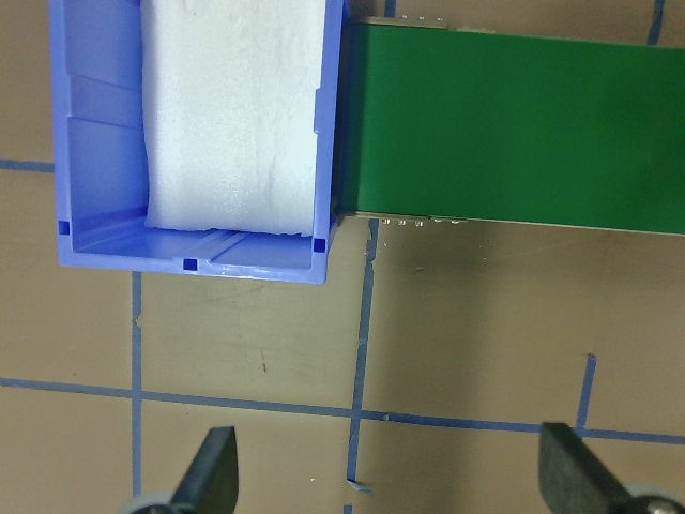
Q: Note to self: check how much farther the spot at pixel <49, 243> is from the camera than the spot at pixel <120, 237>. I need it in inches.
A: 3.5 inches
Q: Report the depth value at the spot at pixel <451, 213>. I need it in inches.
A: 16.5 inches
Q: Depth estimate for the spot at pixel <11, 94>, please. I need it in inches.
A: 19.2 inches
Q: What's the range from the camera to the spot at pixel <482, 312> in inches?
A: 20.2 inches
